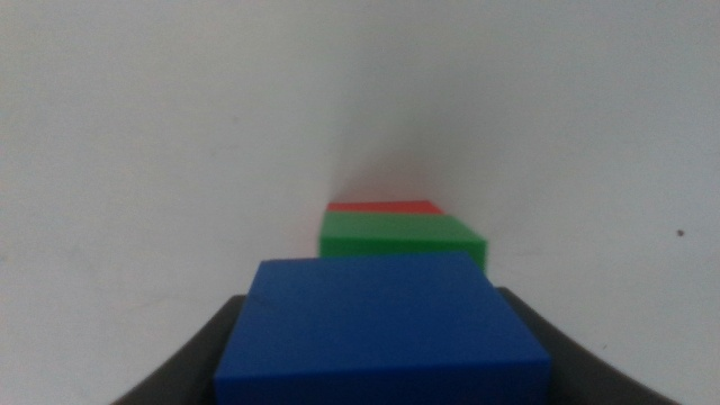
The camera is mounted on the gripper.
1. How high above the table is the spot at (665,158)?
0.0 cm
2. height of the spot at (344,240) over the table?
7.0 cm
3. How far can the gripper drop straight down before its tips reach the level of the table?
13.8 cm
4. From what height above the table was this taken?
25.3 cm
